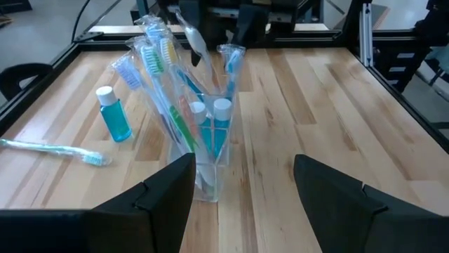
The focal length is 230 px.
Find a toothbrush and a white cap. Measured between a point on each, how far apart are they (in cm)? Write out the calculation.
Toothbrush: at (94, 158), depth ~ 33.1 cm
White cap: at (106, 97), depth ~ 32.0 cm
Difference across the image ~ 9.1 cm
Depth difference = 33.1 - 32.0 = 1.1 cm
Distance = sqrt(difference across the image**2 + depth difference**2) = sqrt(9.1**2 + 1.1**2) = 9.2 cm
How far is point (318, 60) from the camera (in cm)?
57.7
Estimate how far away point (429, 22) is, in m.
0.620
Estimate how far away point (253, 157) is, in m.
0.351
